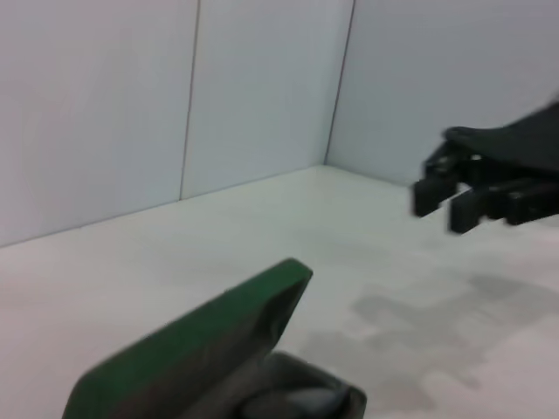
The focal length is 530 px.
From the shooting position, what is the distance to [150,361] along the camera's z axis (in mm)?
196

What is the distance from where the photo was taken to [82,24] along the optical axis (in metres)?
0.44

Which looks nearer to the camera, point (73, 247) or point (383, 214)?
point (73, 247)

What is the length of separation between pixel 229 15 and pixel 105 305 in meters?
0.37

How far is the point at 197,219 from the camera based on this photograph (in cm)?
58.1

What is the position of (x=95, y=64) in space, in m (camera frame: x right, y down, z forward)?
(-0.152, -0.127, 0.459)

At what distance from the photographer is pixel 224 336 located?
0.23m

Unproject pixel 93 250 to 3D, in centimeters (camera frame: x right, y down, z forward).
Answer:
(-15.7, 3.3, 46.7)

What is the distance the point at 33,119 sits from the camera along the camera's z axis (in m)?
0.42

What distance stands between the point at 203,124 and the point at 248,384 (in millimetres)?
380

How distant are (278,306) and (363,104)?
674 mm

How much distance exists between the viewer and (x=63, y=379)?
0.30 meters

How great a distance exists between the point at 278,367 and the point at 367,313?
0.472 feet

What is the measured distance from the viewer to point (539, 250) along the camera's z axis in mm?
669

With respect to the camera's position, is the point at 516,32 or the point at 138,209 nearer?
the point at 138,209

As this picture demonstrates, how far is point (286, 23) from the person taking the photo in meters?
0.71

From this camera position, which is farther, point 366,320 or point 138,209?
point 138,209
